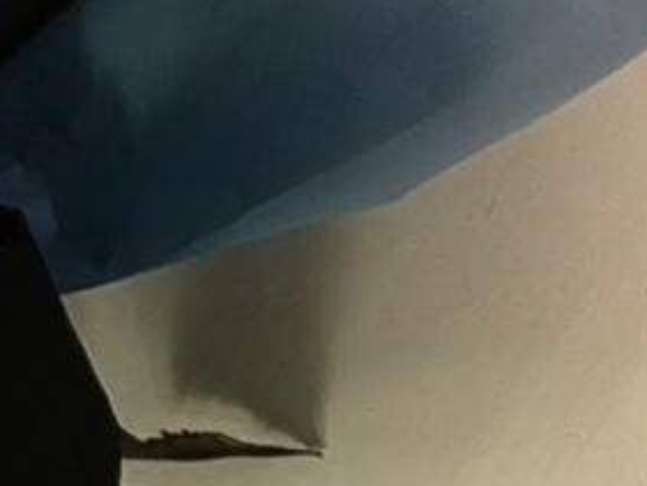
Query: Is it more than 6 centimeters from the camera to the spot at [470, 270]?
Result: Yes.
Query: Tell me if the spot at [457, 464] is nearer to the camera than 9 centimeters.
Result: No.
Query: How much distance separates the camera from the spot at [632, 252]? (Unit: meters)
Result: I'd say 0.149 meters.
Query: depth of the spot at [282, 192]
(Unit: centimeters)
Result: It's about 9.1 centimeters away.
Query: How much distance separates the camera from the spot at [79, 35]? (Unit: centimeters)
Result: 8.7 centimeters or so.
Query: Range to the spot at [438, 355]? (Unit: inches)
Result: It's about 5.7 inches away.
